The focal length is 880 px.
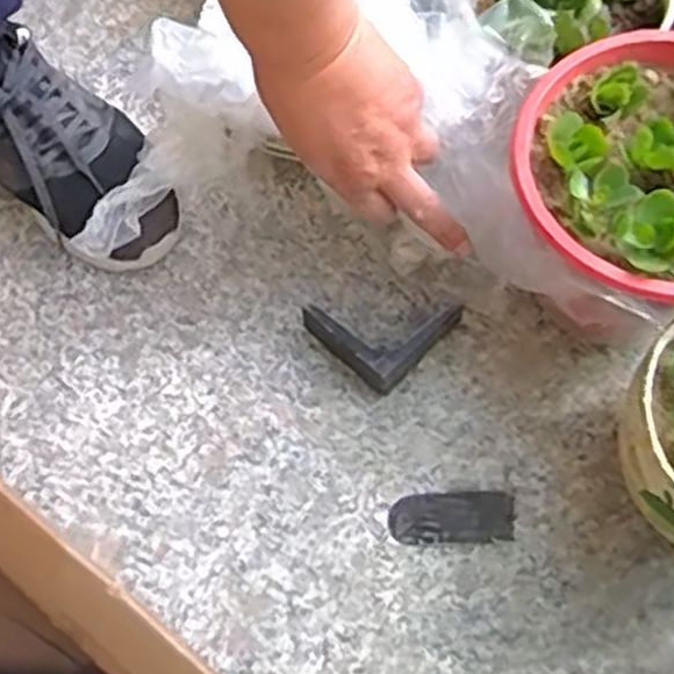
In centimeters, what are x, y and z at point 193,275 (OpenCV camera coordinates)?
(-10.3, -4.4, 62.9)

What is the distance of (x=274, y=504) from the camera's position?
565 mm

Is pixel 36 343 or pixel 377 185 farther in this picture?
pixel 36 343

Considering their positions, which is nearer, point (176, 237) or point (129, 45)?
point (176, 237)

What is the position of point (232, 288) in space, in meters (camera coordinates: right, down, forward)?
(-0.074, -0.035, 0.624)

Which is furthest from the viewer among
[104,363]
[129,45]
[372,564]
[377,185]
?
[129,45]

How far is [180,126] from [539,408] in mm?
309

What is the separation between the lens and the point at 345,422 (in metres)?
0.58

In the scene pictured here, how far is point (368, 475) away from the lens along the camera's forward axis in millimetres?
568

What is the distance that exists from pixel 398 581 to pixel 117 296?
0.28m

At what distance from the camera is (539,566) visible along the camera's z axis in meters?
0.54

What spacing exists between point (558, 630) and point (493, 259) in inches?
8.82

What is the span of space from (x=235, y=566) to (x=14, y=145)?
1.036ft

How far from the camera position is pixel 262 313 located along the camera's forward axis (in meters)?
0.62

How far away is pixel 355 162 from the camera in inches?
18.91

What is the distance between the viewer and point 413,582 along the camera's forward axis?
1.778ft

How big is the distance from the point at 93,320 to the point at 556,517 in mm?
341

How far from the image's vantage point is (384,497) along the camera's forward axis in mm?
562

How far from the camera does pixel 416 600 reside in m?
0.54

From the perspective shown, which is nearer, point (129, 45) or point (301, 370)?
point (301, 370)

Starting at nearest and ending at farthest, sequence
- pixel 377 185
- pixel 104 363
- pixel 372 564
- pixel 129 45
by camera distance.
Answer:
pixel 377 185 < pixel 372 564 < pixel 104 363 < pixel 129 45

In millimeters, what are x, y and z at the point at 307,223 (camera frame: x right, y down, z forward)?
(-22, -83, 640)

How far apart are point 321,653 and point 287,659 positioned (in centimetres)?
2.0
